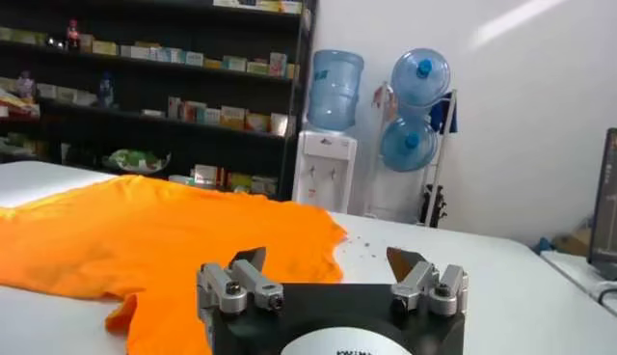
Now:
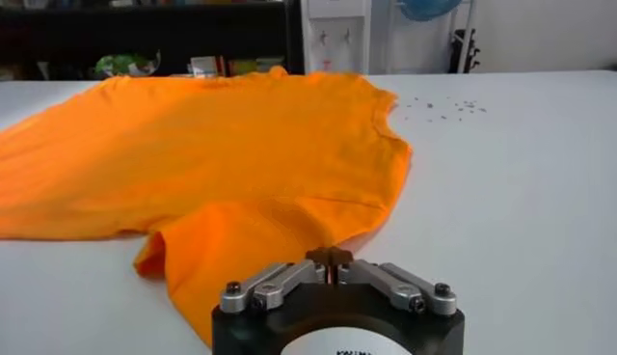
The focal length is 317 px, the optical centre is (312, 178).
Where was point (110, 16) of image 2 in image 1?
[140, 122]
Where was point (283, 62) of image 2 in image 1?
[276, 183]
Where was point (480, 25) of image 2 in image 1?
[447, 184]
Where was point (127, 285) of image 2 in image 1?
[93, 336]
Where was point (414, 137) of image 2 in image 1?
[345, 266]
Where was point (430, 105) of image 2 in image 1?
[367, 244]
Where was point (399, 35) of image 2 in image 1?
[379, 179]
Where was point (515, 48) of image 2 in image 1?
[477, 207]
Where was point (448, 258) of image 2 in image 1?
out of view
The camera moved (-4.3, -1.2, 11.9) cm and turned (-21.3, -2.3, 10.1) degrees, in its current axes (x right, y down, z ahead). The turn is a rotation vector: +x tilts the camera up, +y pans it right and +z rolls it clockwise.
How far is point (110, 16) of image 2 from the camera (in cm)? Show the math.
Match in image 1: (140, 122)
Lens distortion: small
With the camera's turn undone = (140, 122) rotated by (21.3, 2.3, -10.1) degrees = (117, 25)
Shift in y = 25 - 16 = 9 px, too small to triangulate
Estimated depth: about 176.3 cm
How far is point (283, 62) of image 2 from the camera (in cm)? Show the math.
Match in image 1: (276, 183)
Lens distortion: small
With the camera's turn undone = (276, 183) rotated by (21.3, 2.3, -10.1) degrees = (278, 67)
Shift in x = 278 - 283 = -5 px, too small to triangulate
Estimated depth: about 173.7 cm
